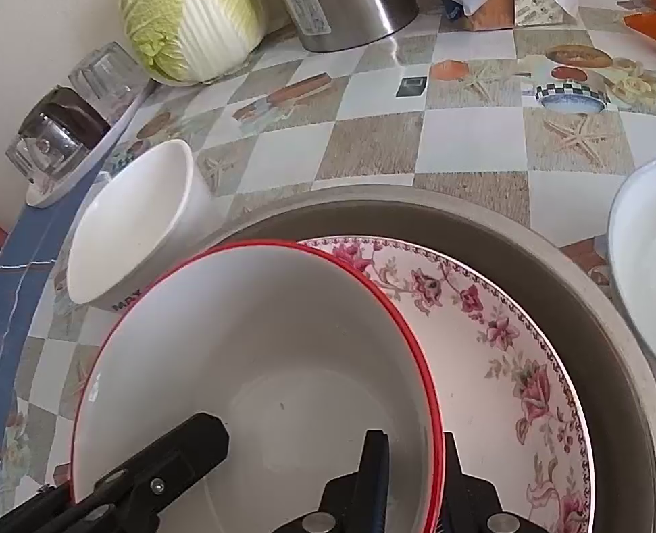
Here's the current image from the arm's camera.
(1) The point at x=606, y=22 nearer to the lens than the point at x=80, y=491? (Y/N)
Solution: N
(2) Tell me the distance between the camera and the point at x=48, y=336.
Solution: 33.1 cm
(3) How far away does the point at x=184, y=310 sit from the point where this was shot?
Solution: 13.0 cm
(4) How far do you reckon the point at x=48, y=336 is from the point at x=606, y=22?
Solution: 59.0 cm
(5) Estimate how far from the lens the point at x=277, y=121 is.
Solution: 33.2 cm
(6) please estimate depth for the point at x=263, y=40
Solution: 46.2 cm
(7) need distance the point at x=184, y=310 to the point at x=263, y=40
Solution: 44.6 cm
(8) The point at x=625, y=279 and the point at x=80, y=491: distance?
Solution: 19.8 cm
